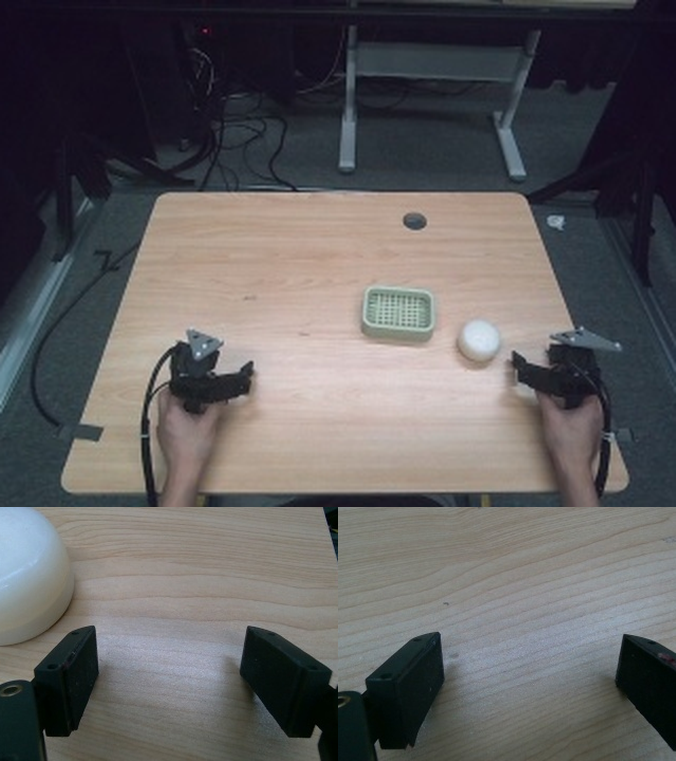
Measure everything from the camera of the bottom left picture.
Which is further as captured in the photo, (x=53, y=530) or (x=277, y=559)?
(x=277, y=559)

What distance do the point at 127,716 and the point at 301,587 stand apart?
0.121 meters

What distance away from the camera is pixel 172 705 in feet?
0.331

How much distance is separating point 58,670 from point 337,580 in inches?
6.30

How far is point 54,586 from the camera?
0.094 metres

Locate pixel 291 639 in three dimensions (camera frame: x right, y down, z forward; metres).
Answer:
(0.062, 0.003, 0.122)

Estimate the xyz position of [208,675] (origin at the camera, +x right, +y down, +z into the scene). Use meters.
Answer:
(0.018, 0.019, 0.109)

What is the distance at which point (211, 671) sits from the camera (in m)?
0.110

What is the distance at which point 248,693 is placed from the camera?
0.107m

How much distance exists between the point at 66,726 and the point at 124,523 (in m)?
0.136

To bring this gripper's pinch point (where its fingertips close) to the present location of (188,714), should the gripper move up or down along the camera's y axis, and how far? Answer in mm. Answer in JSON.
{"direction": "down", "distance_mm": 28}

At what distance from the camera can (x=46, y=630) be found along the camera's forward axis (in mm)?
112

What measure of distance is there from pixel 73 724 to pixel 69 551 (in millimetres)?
112

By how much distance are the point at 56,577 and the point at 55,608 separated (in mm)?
14

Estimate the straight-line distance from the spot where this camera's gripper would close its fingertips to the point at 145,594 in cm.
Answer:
3.5

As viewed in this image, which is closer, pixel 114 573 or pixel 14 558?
pixel 14 558

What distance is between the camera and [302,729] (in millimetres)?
70

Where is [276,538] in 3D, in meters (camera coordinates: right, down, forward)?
(0.071, -0.064, 0.158)

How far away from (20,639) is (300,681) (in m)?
0.112

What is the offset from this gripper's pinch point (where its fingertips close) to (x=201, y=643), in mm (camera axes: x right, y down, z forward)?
(16, -2, 4)

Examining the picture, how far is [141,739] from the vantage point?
93mm

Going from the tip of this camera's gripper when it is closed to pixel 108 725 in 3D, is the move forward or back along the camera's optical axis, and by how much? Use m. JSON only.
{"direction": "back", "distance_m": 0.018}

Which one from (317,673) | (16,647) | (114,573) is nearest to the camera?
(317,673)

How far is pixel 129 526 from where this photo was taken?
0.153 m

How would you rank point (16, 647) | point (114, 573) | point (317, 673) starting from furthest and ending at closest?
point (114, 573), point (16, 647), point (317, 673)

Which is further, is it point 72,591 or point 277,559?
point 277,559

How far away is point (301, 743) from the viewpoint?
0.094 m
